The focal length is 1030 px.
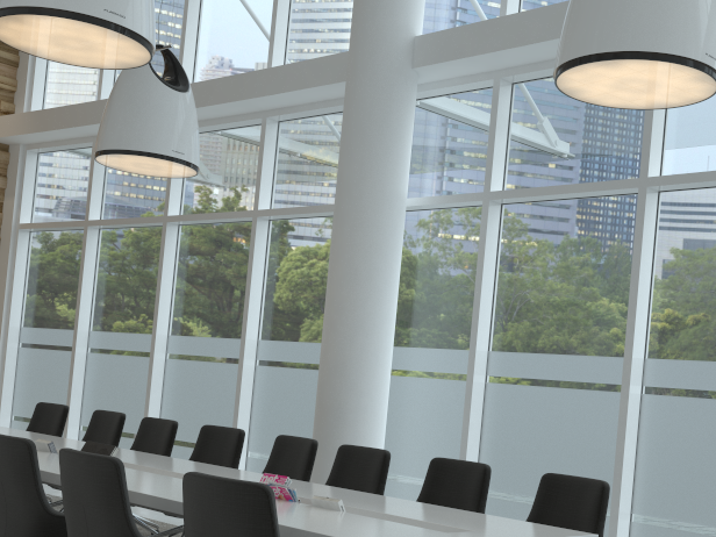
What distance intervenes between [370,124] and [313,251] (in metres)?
2.01

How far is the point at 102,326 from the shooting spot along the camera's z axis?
1329cm

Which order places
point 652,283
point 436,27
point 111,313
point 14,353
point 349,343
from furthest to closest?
point 14,353
point 111,313
point 436,27
point 349,343
point 652,283

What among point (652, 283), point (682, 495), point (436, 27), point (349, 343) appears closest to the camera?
point (682, 495)

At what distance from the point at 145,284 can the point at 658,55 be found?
882 cm

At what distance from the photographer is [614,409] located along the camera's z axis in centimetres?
806

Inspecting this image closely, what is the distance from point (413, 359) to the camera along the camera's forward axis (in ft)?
31.9

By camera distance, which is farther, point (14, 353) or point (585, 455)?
point (14, 353)

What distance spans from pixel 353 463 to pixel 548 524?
162cm

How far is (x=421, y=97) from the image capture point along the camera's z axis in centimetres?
1012

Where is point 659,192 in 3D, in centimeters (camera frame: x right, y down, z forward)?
(238, -60, 809)

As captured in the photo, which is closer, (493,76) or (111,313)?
(493,76)

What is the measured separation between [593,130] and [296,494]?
15.5ft

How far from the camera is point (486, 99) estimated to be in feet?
31.4

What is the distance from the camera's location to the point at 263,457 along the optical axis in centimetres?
1100

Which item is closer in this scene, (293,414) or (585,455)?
(585,455)

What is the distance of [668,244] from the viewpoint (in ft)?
26.1

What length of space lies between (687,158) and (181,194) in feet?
21.6

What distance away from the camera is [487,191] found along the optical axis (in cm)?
918

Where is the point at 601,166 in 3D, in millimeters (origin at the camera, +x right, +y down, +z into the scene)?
(2014, -838, 8538)

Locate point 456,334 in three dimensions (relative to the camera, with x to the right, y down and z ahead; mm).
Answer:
(900, 601, 9399)

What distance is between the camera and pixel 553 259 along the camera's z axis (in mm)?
8733

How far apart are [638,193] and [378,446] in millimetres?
3172
